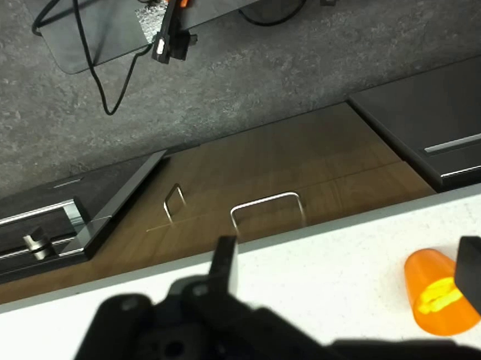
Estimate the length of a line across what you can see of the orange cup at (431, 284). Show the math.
Physical size ≈ 9.7 cm
Endpoints: (416, 251), (455, 334)
Apparent size = √((455 − 416)² + (334 − 251)²) = 92 px
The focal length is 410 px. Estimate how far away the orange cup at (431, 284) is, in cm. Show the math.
Depth = focal length × physical size ÷ apparent size = 410 × 9.7 ÷ 92 = 43.2 cm
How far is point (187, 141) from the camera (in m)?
1.38
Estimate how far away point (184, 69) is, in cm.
128.2
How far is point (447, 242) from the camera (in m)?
0.48
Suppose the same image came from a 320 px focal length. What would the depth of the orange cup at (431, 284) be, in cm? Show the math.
Depth = focal length × physical size ÷ apparent size = 320 × 9.7 ÷ 92 = 33.7 cm
